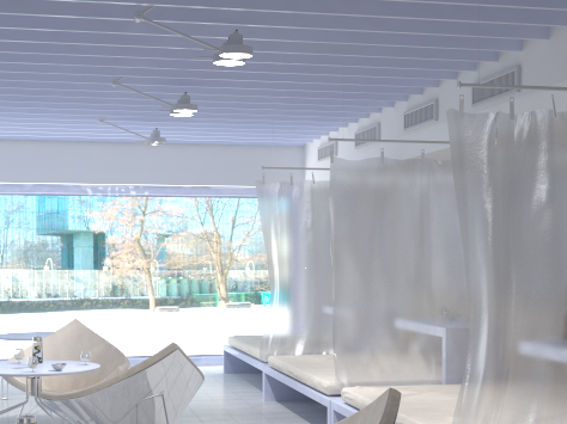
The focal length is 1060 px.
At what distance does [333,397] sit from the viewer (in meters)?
6.88

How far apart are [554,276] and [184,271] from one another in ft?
29.6

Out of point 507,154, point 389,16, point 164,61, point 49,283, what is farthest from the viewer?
point 49,283

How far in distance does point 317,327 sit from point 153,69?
2805 millimetres

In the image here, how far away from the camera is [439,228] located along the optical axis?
692 centimetres

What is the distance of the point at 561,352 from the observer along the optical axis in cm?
469

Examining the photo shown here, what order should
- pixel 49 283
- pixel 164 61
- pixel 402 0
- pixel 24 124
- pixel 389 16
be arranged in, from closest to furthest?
pixel 402 0 → pixel 389 16 → pixel 164 61 → pixel 24 124 → pixel 49 283

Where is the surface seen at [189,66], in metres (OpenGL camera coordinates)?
(-0.62, 0.95, -7.08)

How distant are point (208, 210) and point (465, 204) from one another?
29.4 feet

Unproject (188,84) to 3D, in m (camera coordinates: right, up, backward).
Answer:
(-0.69, 0.92, -7.77)

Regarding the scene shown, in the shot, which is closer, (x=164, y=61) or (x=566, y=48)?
(x=566, y=48)

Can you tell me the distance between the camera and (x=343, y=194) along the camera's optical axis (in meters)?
6.80

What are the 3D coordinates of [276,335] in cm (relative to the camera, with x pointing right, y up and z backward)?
(-6, -104, -891)

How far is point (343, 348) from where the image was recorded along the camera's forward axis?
267 inches

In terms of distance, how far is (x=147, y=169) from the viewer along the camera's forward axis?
11.6 m

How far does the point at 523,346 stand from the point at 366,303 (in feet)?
7.23

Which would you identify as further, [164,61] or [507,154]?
[164,61]

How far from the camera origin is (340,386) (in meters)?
6.71

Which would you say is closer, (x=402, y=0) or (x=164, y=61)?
(x=402, y=0)

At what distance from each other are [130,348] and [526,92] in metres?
7.98

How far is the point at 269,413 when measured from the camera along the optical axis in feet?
26.7

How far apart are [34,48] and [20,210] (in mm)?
6749

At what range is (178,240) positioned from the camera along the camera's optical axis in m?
13.4
